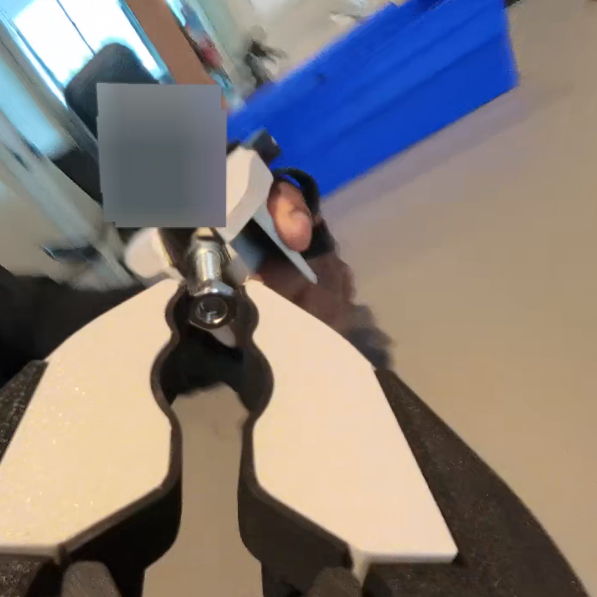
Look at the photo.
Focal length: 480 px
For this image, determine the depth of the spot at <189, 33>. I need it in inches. 107.2 inches
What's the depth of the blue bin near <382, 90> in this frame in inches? 18.6 inches
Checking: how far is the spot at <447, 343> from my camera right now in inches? 10.7 inches
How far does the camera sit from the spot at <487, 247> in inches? 12.7 inches
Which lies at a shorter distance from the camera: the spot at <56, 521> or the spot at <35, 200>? the spot at <56, 521>
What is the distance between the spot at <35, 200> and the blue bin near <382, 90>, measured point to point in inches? 125.6 inches
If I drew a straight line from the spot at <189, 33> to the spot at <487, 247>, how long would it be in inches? 114.6 inches
